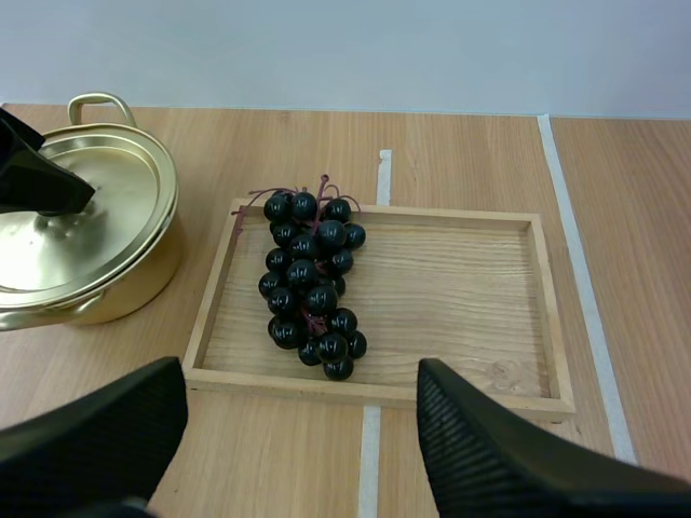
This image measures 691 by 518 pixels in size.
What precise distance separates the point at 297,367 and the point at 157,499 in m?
0.12

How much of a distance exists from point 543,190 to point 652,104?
157 mm

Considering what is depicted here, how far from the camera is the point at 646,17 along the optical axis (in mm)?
348

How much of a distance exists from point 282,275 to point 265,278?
0.040 ft

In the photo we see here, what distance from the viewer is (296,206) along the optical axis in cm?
31.6

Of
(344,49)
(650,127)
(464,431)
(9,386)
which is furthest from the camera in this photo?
(650,127)

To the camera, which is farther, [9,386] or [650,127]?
[650,127]

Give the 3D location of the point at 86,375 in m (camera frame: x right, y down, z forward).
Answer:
(-0.196, 0.084, 0.311)

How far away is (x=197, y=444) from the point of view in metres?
0.28

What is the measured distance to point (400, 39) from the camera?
1.254 feet

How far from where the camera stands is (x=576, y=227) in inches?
14.32

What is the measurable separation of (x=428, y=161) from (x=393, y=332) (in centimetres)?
18.8

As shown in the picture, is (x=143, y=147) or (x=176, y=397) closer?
(x=176, y=397)

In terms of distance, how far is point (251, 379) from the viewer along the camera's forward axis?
0.28 m

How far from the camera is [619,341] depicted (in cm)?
30.9

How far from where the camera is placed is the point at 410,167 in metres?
0.41

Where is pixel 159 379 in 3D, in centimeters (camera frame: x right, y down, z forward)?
(-4.6, 2.8, 10.1)
